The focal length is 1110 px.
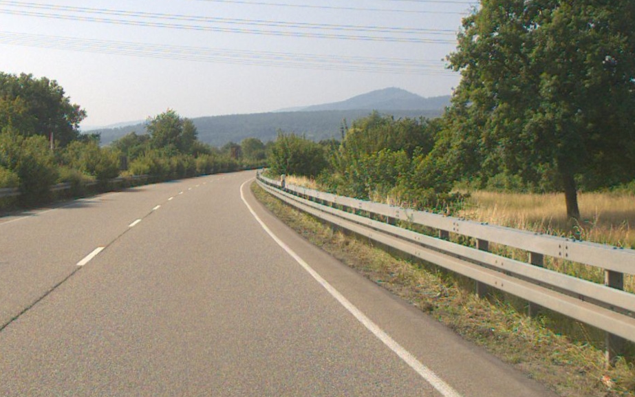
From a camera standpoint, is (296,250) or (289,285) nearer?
(289,285)

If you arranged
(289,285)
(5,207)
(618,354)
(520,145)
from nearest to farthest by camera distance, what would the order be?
(618,354) → (289,285) → (5,207) → (520,145)

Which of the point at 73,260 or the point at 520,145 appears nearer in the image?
the point at 73,260

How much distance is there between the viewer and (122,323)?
1117 centimetres

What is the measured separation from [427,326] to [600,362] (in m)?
2.60

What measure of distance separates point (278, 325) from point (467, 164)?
55.0 meters

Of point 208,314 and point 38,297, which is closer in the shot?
point 208,314

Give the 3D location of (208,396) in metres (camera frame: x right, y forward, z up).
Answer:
(-0.75, 7.64, -1.30)

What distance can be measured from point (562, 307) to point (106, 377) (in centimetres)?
370

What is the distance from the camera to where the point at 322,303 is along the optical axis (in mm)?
13193

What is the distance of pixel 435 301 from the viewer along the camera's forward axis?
13829mm

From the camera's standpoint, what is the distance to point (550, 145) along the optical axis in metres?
64.0

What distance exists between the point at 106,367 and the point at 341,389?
1.97m

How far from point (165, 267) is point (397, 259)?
3.81 meters

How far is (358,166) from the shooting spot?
44.2 m

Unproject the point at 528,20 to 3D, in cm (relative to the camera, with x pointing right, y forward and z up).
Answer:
(1355, 7309, 1095)

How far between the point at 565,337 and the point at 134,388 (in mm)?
4249

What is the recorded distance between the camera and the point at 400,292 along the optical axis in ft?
49.5

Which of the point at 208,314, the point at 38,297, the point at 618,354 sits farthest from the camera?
the point at 38,297

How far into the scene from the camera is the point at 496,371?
890cm

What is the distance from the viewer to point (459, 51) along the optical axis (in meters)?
66.4

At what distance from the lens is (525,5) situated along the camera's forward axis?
2778 inches

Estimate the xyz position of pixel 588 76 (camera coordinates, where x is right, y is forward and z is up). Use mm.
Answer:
(15341, 64627, 6671)
